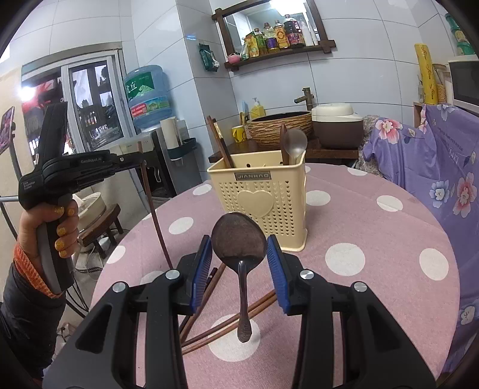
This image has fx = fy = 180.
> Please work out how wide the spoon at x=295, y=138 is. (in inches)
The spoon at x=295, y=138: about 1.3 inches.
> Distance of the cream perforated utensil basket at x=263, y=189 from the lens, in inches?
9.9 inches or so.
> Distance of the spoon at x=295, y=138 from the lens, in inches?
I'd say 10.0 inches.
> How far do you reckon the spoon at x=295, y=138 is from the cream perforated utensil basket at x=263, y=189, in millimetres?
My estimate is 90 millimetres.
